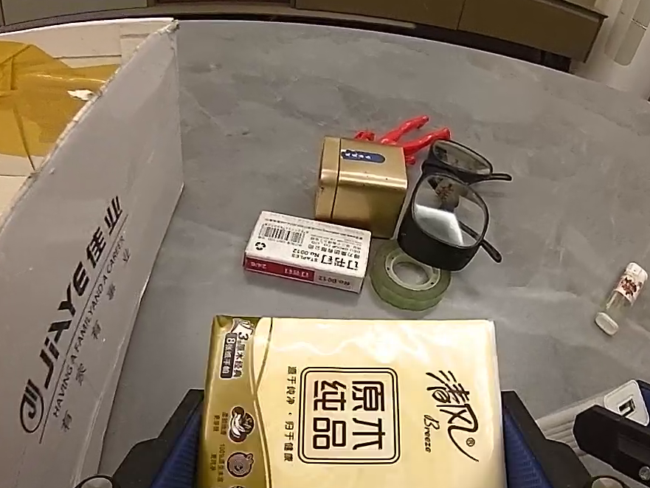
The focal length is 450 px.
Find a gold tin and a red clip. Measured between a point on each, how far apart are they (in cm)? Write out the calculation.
Gold tin: pixel (361, 184), depth ≈ 25.3 cm
Red clip: pixel (402, 130), depth ≈ 35.4 cm
Difference across the image ≈ 7.6 cm
Depth difference = 35.4 − 25.3 = 10.1 cm
Distance = √(difference across the image² + depth difference²) = √(7.6² + 10.1²) = 12.6 cm
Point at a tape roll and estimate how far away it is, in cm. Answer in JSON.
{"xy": [412, 280], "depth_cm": 26.3}
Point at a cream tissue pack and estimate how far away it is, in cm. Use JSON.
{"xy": [352, 419], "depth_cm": 9.8}
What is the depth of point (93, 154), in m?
0.145
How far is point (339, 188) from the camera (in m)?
0.255
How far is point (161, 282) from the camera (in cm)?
24.1
